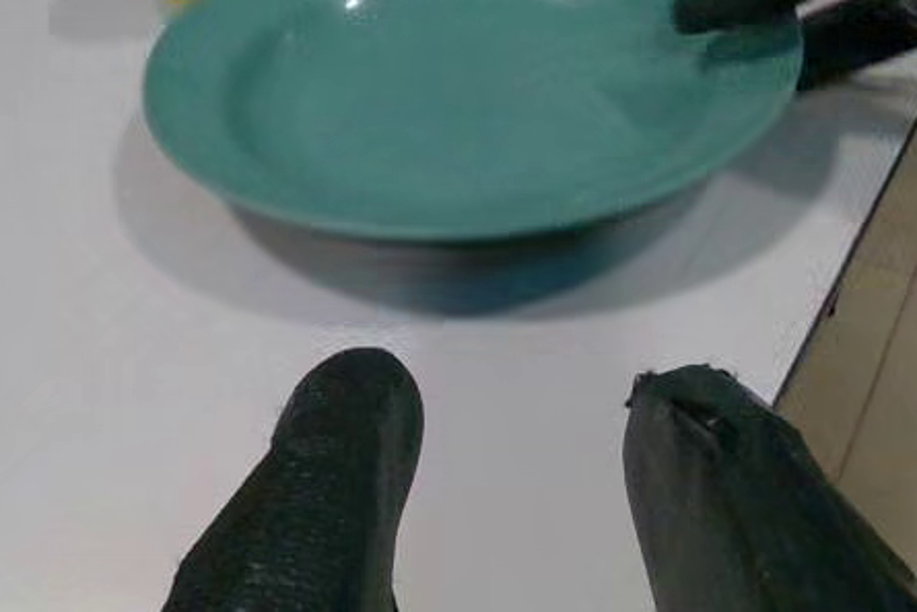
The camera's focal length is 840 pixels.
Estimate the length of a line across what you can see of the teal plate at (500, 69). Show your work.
True span ~ 21.9 cm
Edges: (148, 113), (798, 32)
Span in pixels = sqrt((798 - 148)**2 + (113 - 32)**2) = 655 px
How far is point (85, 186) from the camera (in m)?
0.309
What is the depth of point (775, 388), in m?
0.220
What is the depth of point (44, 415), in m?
0.238
